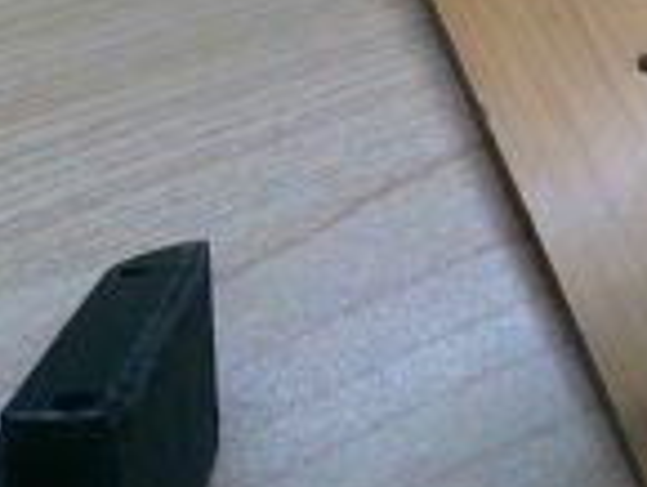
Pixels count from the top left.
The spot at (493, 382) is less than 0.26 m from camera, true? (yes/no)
Yes.

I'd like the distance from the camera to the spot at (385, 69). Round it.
0.14 m.

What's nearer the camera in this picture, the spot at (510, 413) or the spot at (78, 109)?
The spot at (510, 413).

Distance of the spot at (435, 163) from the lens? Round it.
0.13 m.

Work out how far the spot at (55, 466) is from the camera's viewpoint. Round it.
0.06 m.

